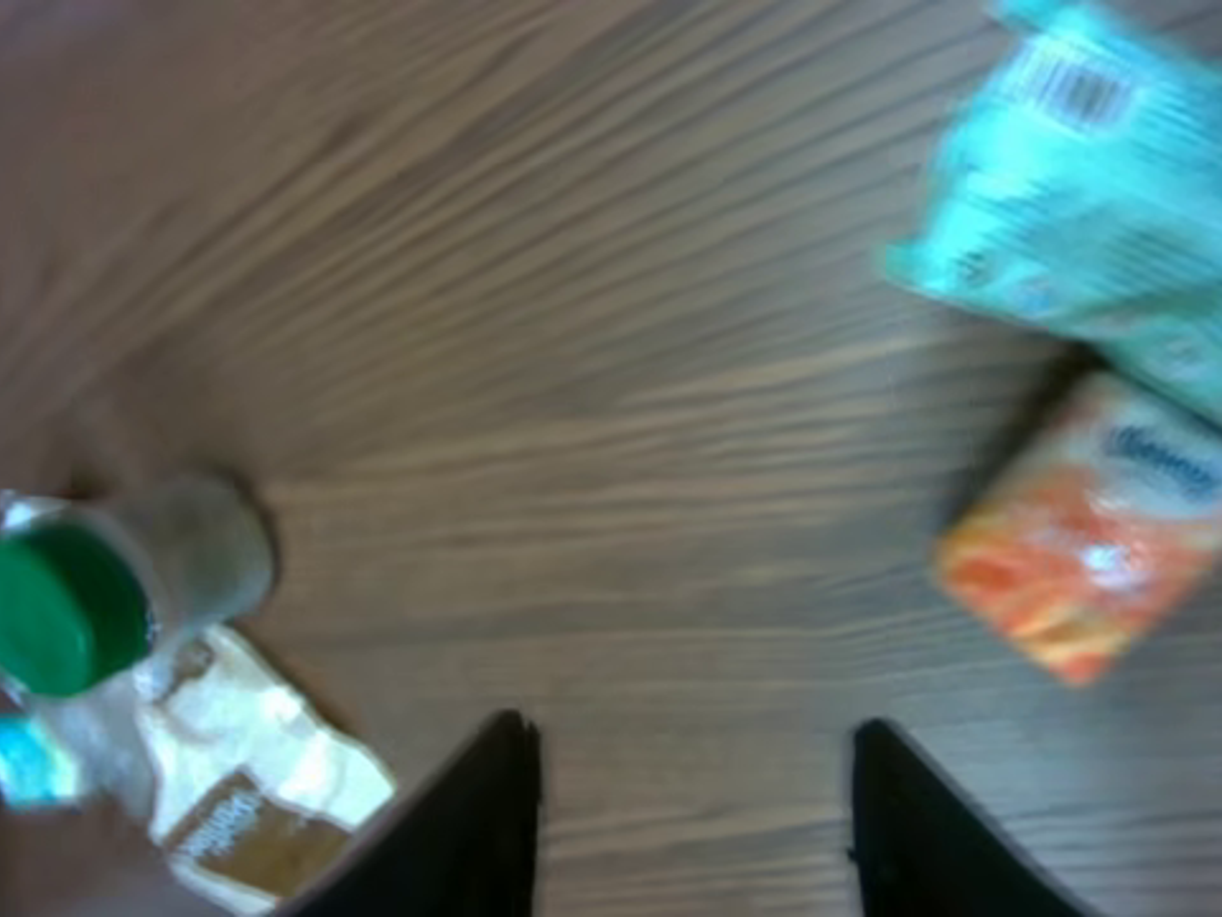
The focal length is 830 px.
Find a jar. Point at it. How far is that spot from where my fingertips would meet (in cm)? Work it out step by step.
Where the fingertips would meet: pixel (714, 758), depth ~ 9.5 cm
Jar: pixel (92, 589), depth ~ 29.2 cm
Ahead = object depth - fingertip depth = 29.2 - 9.5 = 19.7 cm
Right of the fingertips ~ -22.2 cm
Down from the fingertips ~ 1.3 cm
Total distance = sqrt(ahead**2 + right**2 + down**2) = sqrt(19.7**2 + (-22.2)**2 + 1.3**2) = 29.7 cm
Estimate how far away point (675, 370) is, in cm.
27.5
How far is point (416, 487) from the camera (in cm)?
32.8
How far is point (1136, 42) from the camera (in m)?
0.189
